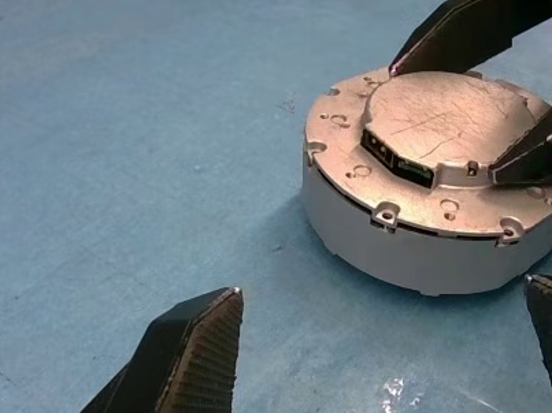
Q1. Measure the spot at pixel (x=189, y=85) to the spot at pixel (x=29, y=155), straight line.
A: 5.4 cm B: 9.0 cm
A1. B

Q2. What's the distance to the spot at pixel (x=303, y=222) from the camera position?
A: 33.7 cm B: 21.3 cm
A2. B

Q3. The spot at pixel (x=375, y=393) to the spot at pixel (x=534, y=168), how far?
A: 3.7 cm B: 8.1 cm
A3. B

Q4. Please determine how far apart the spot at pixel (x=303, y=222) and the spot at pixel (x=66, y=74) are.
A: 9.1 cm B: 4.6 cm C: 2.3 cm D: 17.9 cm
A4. D

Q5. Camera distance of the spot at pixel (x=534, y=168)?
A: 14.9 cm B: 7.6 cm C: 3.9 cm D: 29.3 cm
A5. A

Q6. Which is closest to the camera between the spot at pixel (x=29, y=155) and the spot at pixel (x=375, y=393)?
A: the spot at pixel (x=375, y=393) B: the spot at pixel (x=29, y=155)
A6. A

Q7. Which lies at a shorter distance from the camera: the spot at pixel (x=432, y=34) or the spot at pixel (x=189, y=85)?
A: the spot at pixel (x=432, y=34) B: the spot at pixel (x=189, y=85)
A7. A

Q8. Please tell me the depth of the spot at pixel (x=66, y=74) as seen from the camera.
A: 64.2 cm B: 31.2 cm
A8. B

